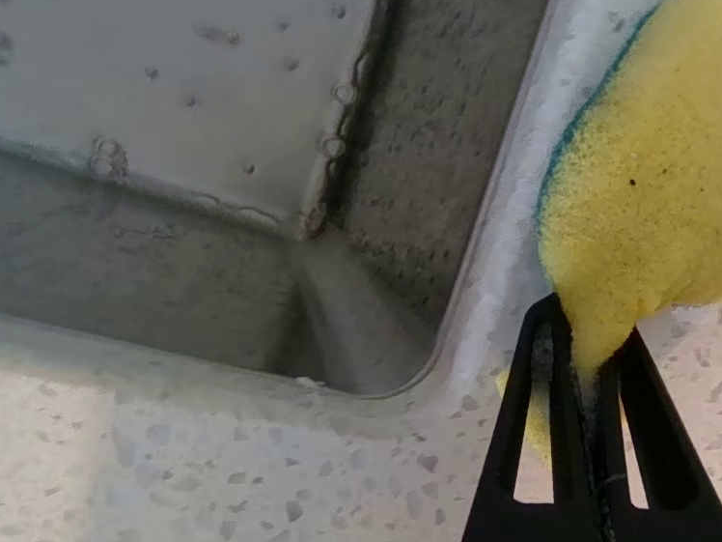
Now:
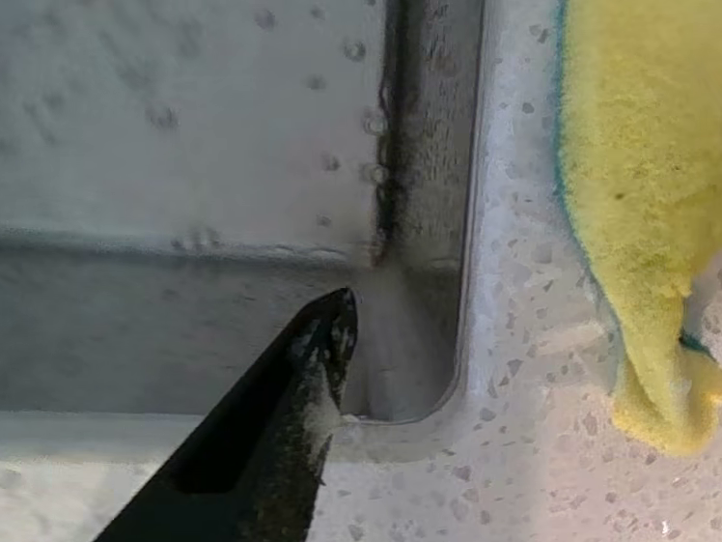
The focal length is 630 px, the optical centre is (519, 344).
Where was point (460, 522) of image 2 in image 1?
[412, 517]
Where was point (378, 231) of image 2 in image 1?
[320, 205]
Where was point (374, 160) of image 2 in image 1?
[331, 130]
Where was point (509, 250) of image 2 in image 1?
[531, 233]
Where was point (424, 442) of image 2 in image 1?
[392, 421]
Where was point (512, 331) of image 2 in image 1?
[513, 319]
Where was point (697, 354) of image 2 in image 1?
moved
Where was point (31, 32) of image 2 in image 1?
out of view
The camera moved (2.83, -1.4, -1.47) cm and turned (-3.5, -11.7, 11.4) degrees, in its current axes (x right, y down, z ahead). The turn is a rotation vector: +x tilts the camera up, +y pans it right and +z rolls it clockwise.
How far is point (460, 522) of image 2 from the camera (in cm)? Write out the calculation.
Same point in image 1: (412, 517)
Lens distortion: small
Without the rotation = (412, 517) rotated by (3.5, 11.7, -11.4) degrees = (573, 480)
Shift in x = 573 - 460 = 113 px
Pixels from centre = 573 - 519 = 54 px
Depth = (focal length * move right - pixels from centre * move ahead) / shift = (630 * 2.83 - 54 * (-1.47)) / 113 = (1782.9 - (-79.38)) / 113 = 1862.28 / 113 = 16.5 cm
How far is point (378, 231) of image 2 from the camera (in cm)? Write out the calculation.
Same point in image 1: (320, 205)
Lens distortion: small
Without the rotation = (320, 205) rotated by (3.5, 11.7, -11.4) degrees = (426, 200)
Shift in x = 426 - 378 = 48 px
Pixels from centre = 426 - 519 = -93 px
Depth = (focal length * move right - pixels from centre * move ahead) / shift = (630 * 2.83 - (-93) * (-1.47)) / 48 = (1782.9 - 136.71) / 48 = 1646.19 / 48 = 34.3 cm
